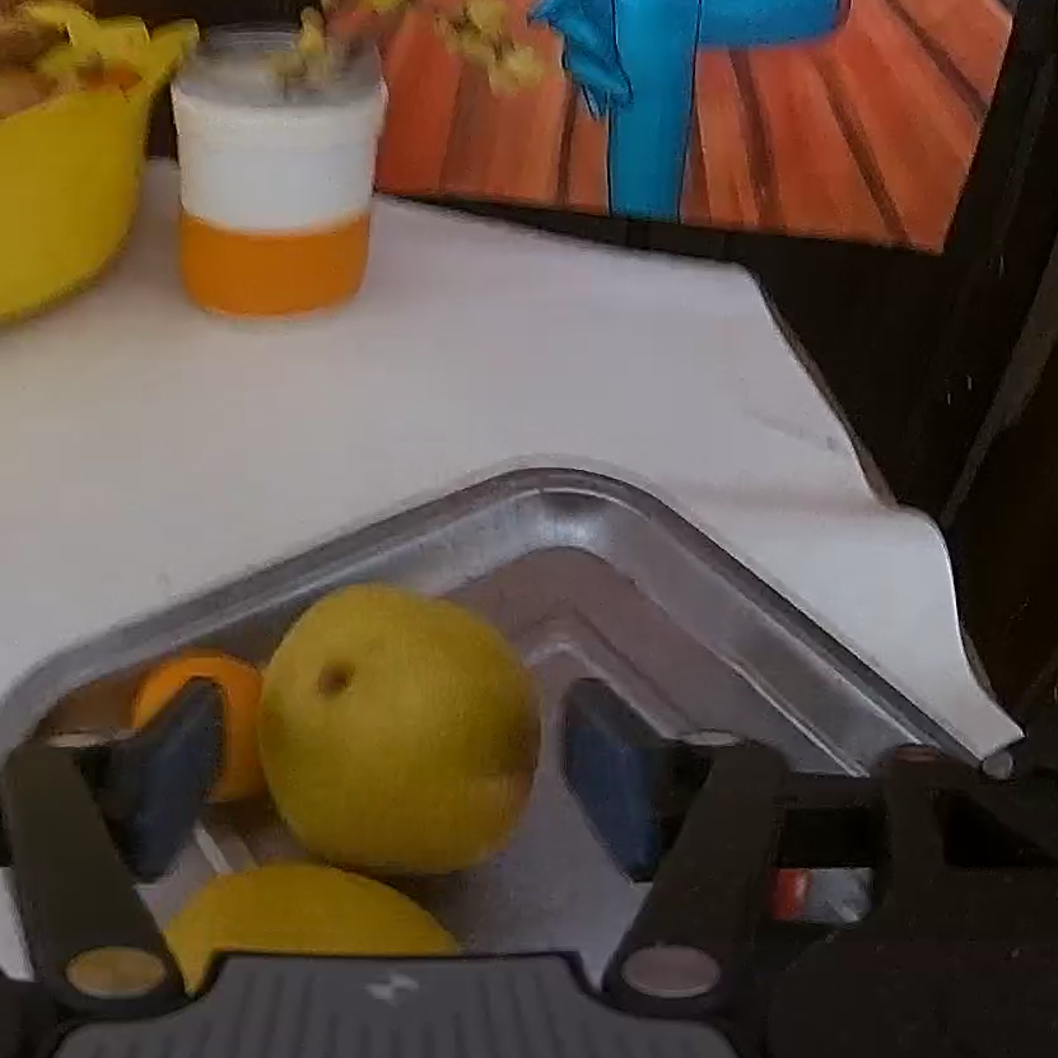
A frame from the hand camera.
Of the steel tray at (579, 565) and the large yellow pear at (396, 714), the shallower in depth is the large yellow pear.
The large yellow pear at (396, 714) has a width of 4.4cm.
